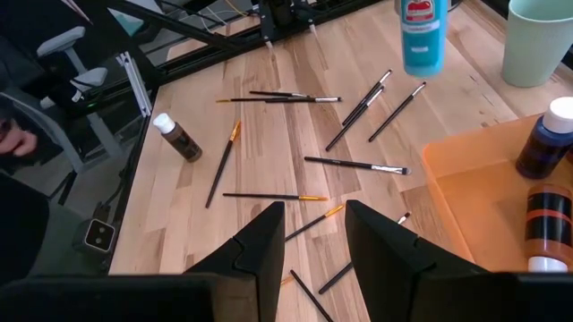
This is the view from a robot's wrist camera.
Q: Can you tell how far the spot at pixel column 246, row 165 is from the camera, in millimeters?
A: 480 millimeters
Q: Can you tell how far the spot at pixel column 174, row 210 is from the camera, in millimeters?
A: 472 millimeters
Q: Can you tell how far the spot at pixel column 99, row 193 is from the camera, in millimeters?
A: 1754 millimeters
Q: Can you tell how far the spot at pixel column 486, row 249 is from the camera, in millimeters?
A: 302 millimeters
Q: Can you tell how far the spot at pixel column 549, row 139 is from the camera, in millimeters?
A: 283 millimeters
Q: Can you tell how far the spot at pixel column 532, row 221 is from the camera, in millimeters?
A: 280 millimeters
